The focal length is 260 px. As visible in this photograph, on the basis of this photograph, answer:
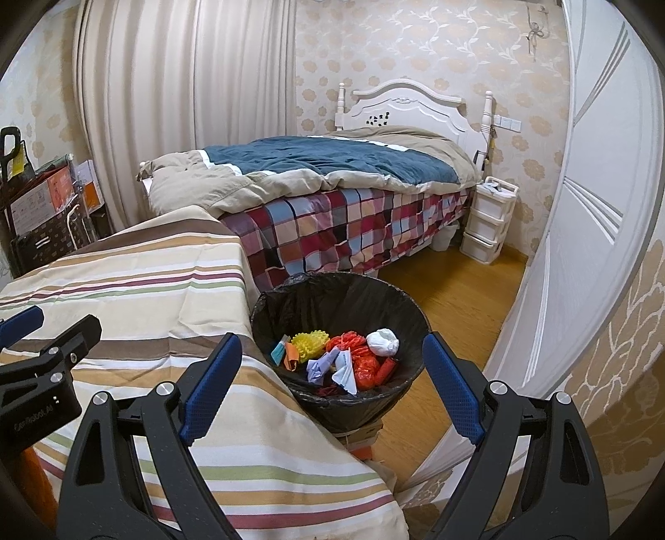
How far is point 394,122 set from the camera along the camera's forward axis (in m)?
1.973

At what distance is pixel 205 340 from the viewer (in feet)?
0.752

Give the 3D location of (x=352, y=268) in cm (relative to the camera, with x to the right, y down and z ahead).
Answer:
(7.0, 0.1, 91.8)

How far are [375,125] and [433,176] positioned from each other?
1366mm

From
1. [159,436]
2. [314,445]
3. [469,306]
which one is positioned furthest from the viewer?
[469,306]

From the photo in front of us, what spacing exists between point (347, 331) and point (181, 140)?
2.029 metres

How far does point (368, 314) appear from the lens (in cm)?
45.9

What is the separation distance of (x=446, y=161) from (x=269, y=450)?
1626mm

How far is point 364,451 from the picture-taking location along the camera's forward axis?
576 mm

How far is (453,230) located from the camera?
1609mm

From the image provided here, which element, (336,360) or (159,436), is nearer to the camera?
(159,436)

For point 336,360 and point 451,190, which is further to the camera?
point 451,190

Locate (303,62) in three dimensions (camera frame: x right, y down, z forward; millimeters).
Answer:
(-307, -2113, 1992)

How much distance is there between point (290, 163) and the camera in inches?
26.90

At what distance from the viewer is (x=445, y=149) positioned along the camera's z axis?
1446 mm

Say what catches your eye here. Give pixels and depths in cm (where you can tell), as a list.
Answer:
- black-lined trash bin (291, 299): 44.0 cm
- white paper ball (382, 342): 39.6 cm
- white door (582, 208)
- striped tablecloth (146, 283): 30.4 cm

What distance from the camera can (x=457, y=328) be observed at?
110.4 cm

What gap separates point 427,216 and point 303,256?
2.555 ft
